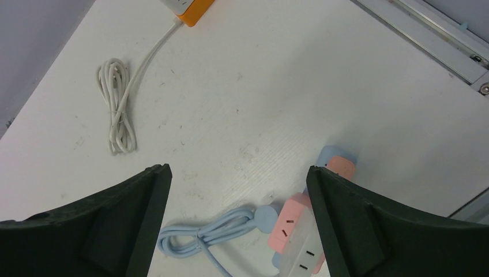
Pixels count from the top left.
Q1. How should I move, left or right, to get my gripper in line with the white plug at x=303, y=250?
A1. right

